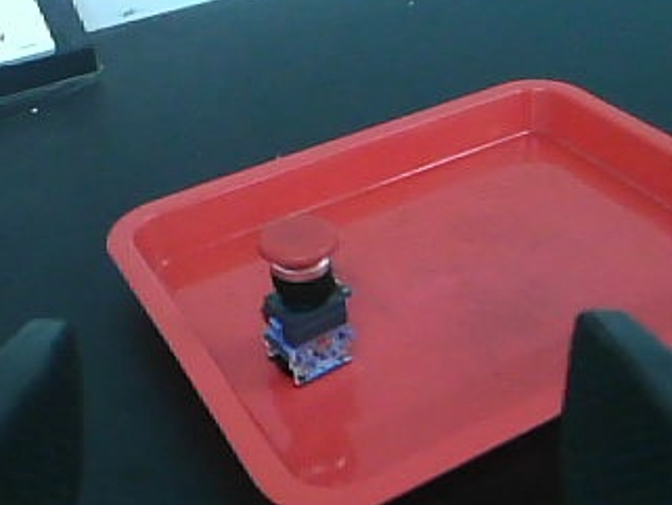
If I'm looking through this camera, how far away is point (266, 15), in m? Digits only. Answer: 0.920
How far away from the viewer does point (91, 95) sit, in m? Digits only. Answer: 0.812
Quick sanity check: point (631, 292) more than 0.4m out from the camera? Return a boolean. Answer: True
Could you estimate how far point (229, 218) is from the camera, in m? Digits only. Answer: 0.621
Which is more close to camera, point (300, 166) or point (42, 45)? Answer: point (300, 166)
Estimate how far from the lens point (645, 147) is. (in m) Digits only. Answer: 0.628
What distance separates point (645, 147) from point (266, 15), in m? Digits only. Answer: 0.414
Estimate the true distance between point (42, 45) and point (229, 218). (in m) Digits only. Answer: 0.304
